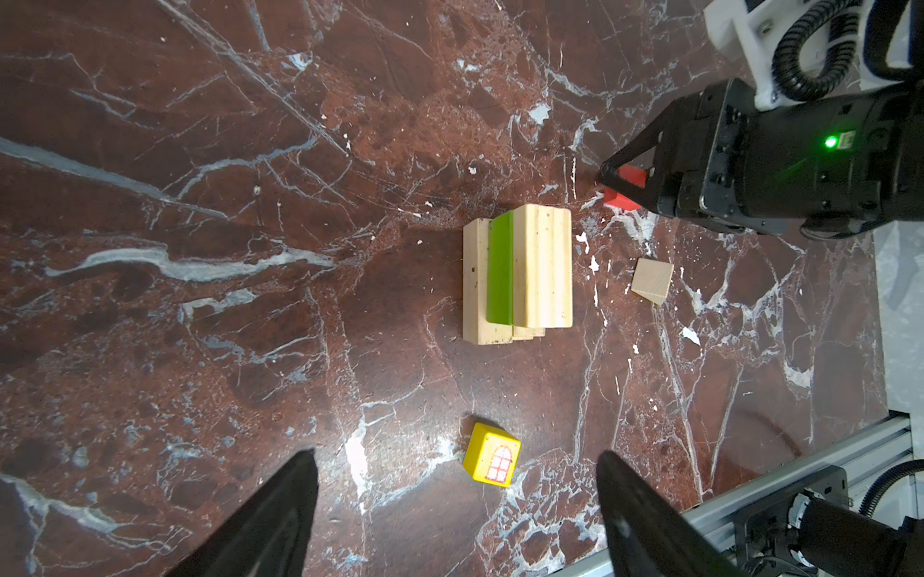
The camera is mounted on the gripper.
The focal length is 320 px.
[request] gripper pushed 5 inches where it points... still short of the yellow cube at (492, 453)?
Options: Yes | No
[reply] No
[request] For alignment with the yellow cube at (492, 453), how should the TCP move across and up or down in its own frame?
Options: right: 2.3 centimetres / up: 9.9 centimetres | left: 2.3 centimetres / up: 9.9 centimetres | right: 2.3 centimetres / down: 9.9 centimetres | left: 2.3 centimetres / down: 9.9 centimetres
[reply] right: 2.3 centimetres / down: 9.9 centimetres
